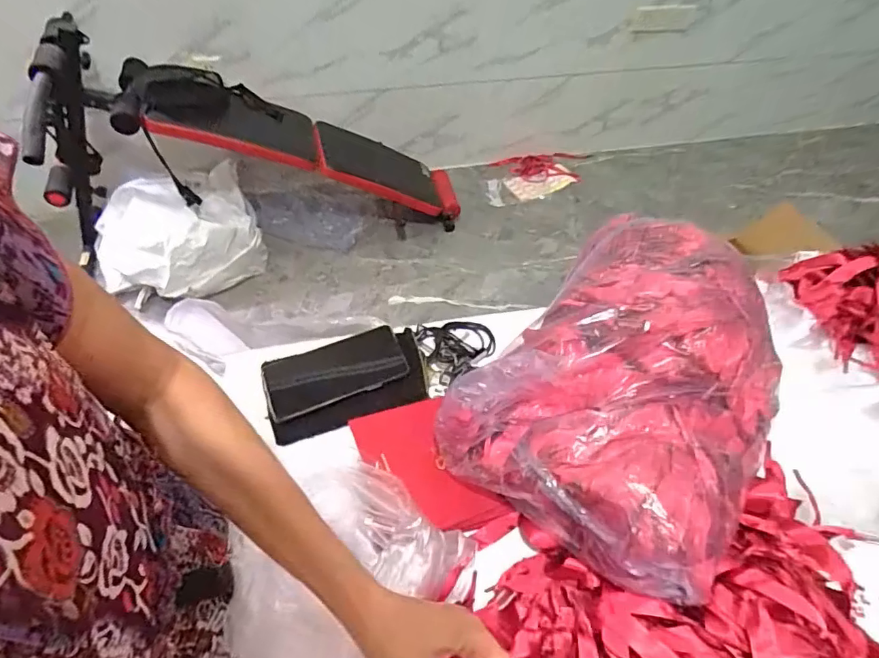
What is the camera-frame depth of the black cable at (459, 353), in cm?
68.2
